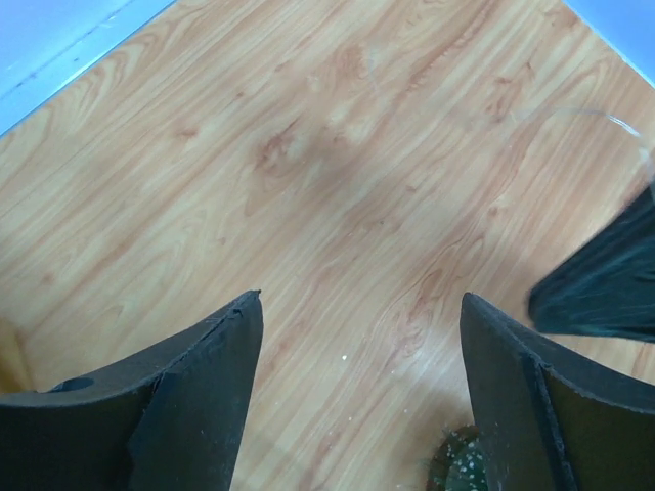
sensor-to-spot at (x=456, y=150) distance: 16.3 inches
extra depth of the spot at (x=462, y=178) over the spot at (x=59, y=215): 2.5 inches
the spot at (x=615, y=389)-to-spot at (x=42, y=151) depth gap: 11.1 inches
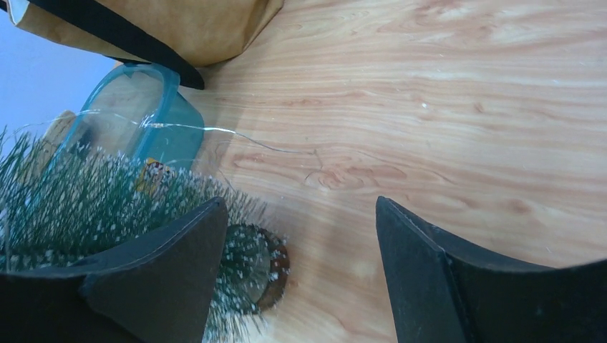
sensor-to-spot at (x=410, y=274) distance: 3.9 inches
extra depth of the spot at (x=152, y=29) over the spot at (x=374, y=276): 5.3 inches
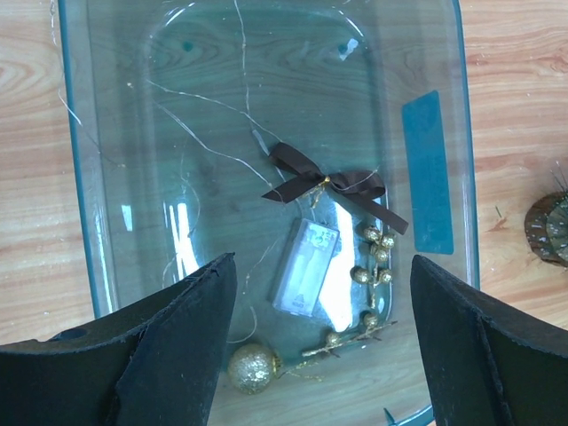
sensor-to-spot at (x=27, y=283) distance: 11.6 inches
